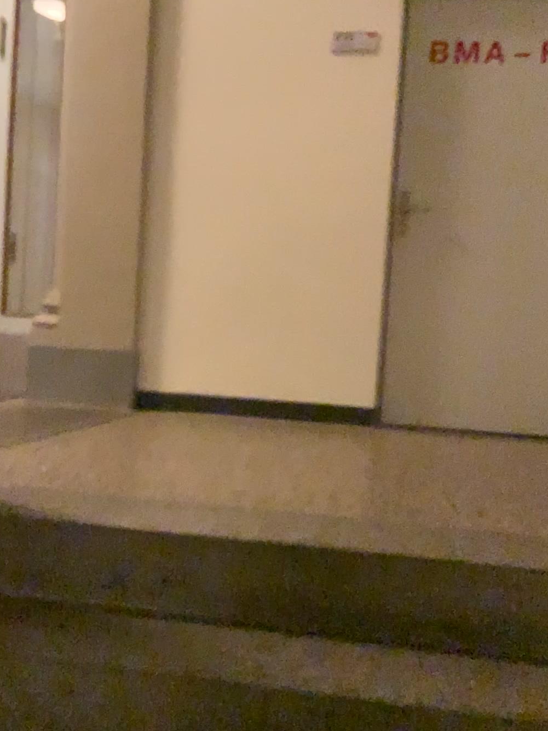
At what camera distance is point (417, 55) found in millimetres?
4135

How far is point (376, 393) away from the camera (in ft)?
13.6

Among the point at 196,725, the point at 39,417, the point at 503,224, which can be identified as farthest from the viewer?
the point at 503,224

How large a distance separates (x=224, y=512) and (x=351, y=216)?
2396 mm

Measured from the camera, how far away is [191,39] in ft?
13.6

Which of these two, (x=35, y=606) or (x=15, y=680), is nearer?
(x=15, y=680)

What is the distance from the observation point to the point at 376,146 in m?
4.06

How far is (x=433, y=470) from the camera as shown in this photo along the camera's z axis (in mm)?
2653

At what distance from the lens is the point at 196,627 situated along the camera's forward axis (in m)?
1.61

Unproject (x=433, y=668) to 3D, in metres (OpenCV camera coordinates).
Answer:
(0.27, 0.51, 1.51)

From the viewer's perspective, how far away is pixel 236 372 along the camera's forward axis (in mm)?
4165

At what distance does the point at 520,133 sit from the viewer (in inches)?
160

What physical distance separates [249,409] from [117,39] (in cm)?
184

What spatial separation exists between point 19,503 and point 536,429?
2.81 m

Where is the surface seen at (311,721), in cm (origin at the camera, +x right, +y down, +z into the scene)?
(6, 56, 141)

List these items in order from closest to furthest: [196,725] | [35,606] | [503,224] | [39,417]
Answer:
[196,725] < [35,606] < [39,417] < [503,224]

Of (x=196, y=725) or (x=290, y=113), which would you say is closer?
(x=196, y=725)

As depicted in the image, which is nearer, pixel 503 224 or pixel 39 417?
pixel 39 417

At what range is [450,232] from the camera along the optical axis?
413 centimetres

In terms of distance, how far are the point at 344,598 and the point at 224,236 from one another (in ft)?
8.92

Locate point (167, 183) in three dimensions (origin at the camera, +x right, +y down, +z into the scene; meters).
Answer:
(-0.51, -0.87, 4.19)

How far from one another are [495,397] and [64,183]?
7.39 ft

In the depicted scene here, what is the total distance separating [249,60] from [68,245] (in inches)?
47.7
